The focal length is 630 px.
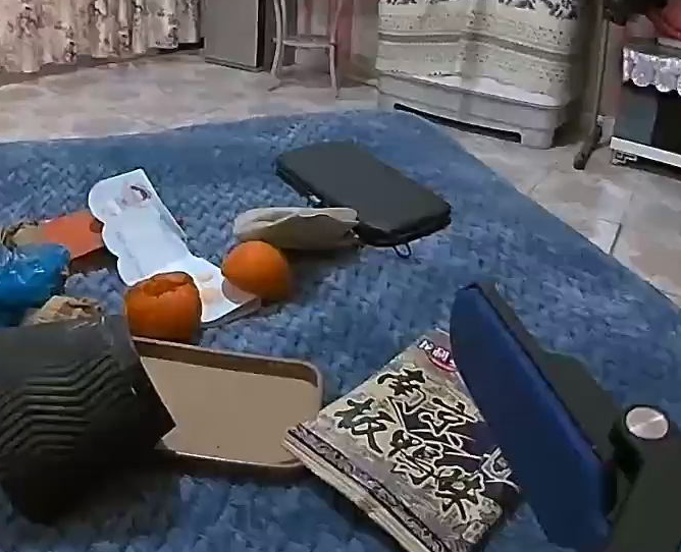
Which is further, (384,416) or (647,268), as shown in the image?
(647,268)

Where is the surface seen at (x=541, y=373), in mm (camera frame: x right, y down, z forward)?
(30, 15, 89)

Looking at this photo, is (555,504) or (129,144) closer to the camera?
(555,504)

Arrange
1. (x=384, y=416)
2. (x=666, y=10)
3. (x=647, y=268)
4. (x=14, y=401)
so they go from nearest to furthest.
(x=14, y=401), (x=384, y=416), (x=647, y=268), (x=666, y=10)

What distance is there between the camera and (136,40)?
2.795 meters

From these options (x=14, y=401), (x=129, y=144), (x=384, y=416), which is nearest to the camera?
(x=14, y=401)

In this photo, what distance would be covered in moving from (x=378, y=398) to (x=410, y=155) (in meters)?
0.338

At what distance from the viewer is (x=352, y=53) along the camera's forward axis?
8.995ft

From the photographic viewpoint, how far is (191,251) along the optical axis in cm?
43.0

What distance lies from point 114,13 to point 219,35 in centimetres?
53.9

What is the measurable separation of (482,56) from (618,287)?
1.878m

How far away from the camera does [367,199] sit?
49.1 centimetres

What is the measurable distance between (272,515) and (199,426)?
6.2cm

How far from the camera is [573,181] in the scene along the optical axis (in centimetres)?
192.7

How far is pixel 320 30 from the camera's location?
9.078 feet

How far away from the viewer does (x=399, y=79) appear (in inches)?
91.92

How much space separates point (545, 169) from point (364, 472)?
191.4 centimetres

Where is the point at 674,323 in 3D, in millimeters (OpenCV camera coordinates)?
(230, 46, 390)

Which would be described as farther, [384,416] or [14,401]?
[384,416]

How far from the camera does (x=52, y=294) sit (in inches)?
12.59

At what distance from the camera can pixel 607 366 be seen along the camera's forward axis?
1.145ft

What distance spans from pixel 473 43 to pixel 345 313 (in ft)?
6.470

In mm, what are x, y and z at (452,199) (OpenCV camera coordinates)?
(93, -60, 517)
